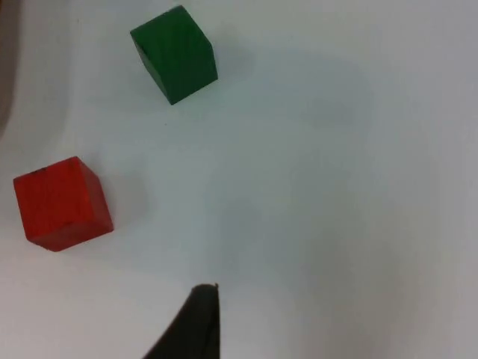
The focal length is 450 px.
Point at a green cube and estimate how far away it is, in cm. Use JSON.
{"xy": [174, 54], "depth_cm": 36.0}
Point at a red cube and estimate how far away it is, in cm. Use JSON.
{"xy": [60, 203], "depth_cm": 32.8}
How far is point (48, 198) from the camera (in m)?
0.329
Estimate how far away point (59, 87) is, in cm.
41.4
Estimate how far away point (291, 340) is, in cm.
33.8
